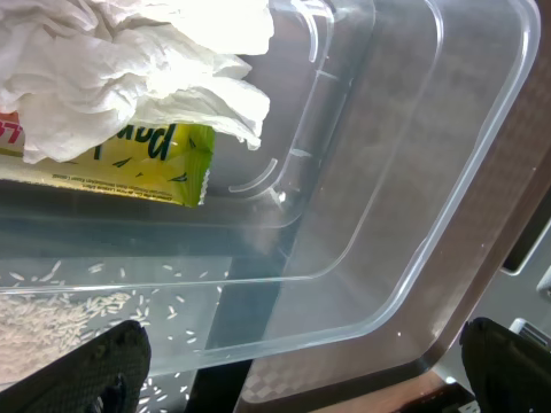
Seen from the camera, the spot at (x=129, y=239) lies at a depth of 7.7 in.
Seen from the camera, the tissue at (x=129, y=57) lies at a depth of 5.0 in.
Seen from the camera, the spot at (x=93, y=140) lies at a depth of 5.2 in.
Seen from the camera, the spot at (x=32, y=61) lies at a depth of 4.7 in.
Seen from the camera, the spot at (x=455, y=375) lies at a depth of 18.0 in.
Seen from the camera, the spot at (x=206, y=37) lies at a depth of 5.5 in.
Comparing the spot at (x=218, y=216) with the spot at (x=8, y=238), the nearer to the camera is the spot at (x=8, y=238).
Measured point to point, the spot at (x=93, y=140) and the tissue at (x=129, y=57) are 1.2 in apart.
